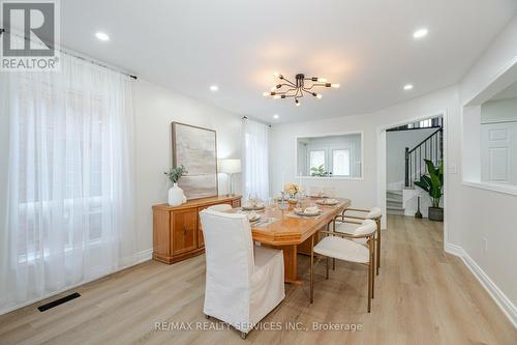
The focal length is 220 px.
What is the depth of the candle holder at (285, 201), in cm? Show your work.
Edge pixels: (283, 190), (284, 209)
True span ≈ 24.5 cm
Apparent span = √((284 - 283)² + (209 - 190)²) = 19 px
Depth = focal length × true span / apparent span = 220 × 24.5 / 19 = 283.7 cm
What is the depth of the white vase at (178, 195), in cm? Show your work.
Edge pixels: (176, 182), (176, 206)
True span ≈ 34.2 cm
Apparent span = 206 - 182 = 24 px
Depth = focal length × true span / apparent span = 220 × 34.2 / 24 = 313.5 cm
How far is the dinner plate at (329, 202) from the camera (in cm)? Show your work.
Edge pixels: (316, 201), (338, 201)
True span ≈ 32.3 cm
Apparent span = 338 - 316 = 22 px
Depth = focal length × true span / apparent span = 220 × 32.3 / 22 = 323.0 cm
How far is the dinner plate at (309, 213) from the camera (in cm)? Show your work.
Edge pixels: (294, 213), (320, 213)
True span ≈ 29.0 cm
Apparent span = 320 - 294 = 26 px
Depth = focal length × true span / apparent span = 220 × 29.0 / 26 = 245.4 cm
